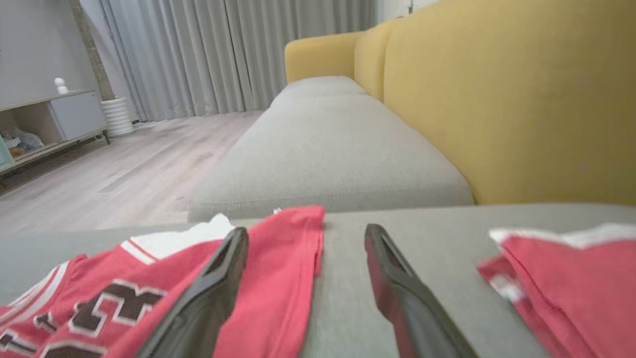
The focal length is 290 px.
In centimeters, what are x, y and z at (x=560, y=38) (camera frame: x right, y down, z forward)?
(31.7, -18.3, 40.4)

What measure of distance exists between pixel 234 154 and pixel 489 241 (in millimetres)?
585

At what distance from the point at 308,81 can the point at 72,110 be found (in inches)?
74.32

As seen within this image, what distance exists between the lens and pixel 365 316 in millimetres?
206

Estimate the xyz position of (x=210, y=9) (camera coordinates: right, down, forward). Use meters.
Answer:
(-1.140, -1.791, 3.191)

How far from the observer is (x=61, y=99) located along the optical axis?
2.144 m

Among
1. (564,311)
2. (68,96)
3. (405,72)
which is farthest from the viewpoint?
(68,96)

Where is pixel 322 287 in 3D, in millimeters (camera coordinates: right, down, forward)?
(4, 92, 236)

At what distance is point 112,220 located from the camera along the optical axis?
1223 millimetres

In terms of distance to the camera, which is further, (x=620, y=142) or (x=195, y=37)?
(x=195, y=37)

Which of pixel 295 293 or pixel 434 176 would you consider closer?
pixel 295 293

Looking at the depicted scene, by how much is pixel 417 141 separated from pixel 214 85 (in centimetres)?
328.3

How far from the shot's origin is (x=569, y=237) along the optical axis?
0.746ft

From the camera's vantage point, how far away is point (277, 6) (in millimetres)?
3201

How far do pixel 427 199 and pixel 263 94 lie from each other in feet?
10.791

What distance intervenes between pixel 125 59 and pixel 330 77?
8.276 feet

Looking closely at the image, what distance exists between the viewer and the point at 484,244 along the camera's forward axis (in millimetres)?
286

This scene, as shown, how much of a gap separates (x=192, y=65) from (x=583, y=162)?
12.130 ft

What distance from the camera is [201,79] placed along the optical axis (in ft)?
11.301

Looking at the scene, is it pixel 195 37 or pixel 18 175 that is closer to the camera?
pixel 18 175

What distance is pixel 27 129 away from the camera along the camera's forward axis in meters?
2.112

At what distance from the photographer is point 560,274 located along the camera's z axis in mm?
185

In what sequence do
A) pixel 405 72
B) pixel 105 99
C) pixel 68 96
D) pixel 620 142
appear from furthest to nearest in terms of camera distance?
pixel 105 99 → pixel 68 96 → pixel 405 72 → pixel 620 142
